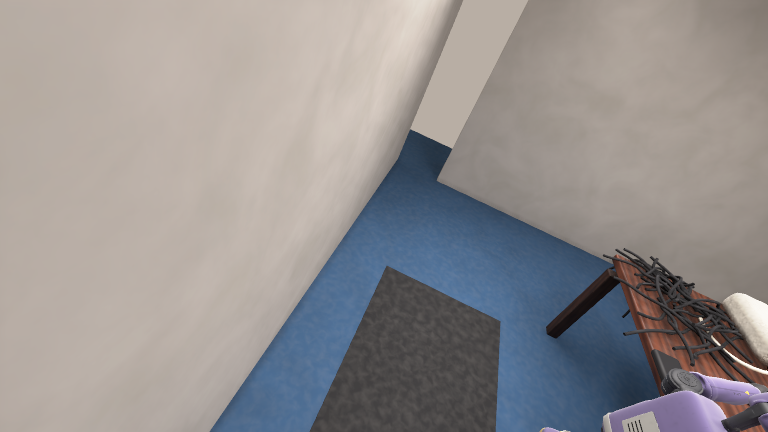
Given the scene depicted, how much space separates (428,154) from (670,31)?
2338 millimetres

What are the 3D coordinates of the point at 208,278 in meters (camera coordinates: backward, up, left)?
(-0.823, -0.144, 0.405)

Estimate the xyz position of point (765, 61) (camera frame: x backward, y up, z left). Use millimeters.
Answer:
(-2545, 1102, -2721)

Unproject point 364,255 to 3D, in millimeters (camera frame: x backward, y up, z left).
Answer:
(-2593, -287, 142)

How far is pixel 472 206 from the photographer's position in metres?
3.643

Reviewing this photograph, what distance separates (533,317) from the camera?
2687 millimetres

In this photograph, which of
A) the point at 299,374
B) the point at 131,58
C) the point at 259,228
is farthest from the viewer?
the point at 299,374

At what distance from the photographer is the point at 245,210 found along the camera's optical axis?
2.770 feet

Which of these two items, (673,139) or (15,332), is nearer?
(15,332)

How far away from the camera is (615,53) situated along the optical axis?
109.39 inches

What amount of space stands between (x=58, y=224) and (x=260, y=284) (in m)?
0.860

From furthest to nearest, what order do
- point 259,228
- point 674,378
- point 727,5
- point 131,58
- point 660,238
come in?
point 660,238
point 727,5
point 674,378
point 259,228
point 131,58

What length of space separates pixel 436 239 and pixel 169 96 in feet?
8.793

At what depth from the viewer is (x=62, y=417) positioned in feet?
1.834

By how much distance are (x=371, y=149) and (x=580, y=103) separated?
2062 mm

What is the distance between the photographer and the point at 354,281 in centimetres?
237.6

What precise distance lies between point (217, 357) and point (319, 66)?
37.23 inches

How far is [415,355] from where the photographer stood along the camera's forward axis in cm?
209.5

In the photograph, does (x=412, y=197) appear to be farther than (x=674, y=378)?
Yes

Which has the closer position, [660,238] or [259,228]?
[259,228]

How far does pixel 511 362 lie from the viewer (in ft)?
7.535

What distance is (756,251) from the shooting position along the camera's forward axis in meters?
3.217

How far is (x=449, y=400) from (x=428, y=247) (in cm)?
121.5
